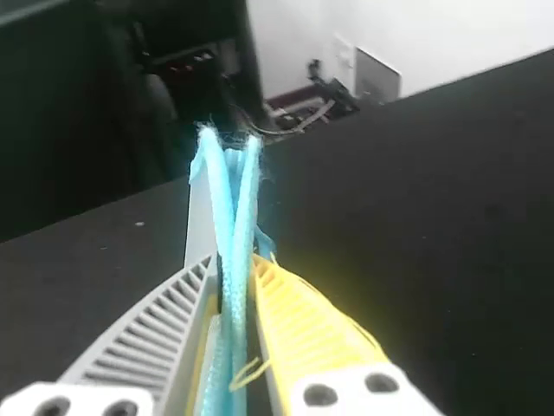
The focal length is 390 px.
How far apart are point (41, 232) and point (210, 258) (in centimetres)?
43.2

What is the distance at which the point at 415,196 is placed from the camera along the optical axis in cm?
39.8

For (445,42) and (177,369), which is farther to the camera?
(445,42)

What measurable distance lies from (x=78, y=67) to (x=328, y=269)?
0.50 meters

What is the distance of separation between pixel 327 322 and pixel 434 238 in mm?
296

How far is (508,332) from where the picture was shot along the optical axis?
281 millimetres

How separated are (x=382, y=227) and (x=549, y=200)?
0.15 metres

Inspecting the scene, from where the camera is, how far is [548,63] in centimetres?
52.9

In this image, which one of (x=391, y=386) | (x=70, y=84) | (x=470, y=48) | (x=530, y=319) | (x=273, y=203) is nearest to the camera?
(x=391, y=386)

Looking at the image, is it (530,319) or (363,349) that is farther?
(530,319)

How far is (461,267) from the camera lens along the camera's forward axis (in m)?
0.33

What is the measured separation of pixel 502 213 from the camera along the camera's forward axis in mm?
361

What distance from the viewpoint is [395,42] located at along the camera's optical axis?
1383 millimetres

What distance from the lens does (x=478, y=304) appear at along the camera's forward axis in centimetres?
30.1

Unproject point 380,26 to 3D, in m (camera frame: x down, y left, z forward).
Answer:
(-0.635, -0.406, 1.423)

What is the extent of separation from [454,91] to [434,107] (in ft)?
0.15

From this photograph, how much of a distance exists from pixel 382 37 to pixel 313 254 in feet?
4.30

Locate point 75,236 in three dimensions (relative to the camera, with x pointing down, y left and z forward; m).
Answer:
(0.038, 0.221, 0.455)

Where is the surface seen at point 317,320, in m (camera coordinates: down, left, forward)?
(0.028, -0.012, 0.094)

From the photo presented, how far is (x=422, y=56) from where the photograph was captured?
1281mm

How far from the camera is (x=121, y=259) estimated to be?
1.351 ft

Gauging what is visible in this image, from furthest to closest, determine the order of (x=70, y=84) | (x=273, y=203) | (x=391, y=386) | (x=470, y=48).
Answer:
(x=470, y=48) → (x=70, y=84) → (x=273, y=203) → (x=391, y=386)

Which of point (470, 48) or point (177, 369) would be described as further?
point (470, 48)
